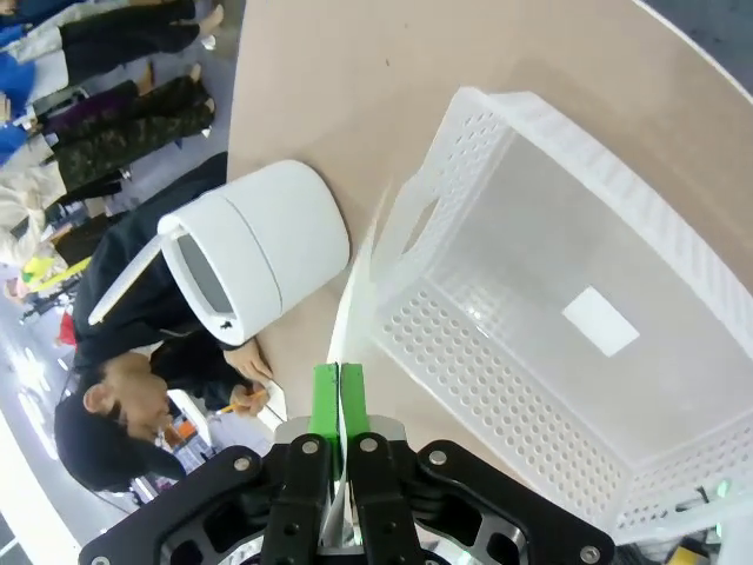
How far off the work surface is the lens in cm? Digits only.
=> 25.1
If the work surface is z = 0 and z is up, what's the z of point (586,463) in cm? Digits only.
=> 3.1
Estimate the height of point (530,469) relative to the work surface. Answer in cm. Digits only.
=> 7.0
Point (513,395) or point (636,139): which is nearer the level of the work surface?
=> point (636,139)
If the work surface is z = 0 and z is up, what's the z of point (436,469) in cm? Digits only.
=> 20.7
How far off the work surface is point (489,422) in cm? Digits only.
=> 6.3
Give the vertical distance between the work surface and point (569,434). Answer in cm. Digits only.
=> 2.2
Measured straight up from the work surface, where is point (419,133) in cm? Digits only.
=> 0.0
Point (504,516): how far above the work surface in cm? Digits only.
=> 21.1
